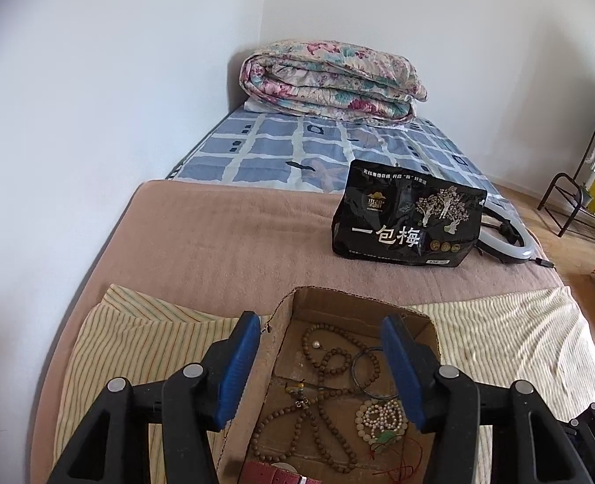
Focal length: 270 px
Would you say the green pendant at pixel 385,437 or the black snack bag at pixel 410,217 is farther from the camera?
The black snack bag.
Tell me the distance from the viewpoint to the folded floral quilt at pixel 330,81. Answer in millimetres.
~908 mm.
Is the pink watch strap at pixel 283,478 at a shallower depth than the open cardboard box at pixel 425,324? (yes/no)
Yes.
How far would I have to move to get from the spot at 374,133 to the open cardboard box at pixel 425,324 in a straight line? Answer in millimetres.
~857 mm.
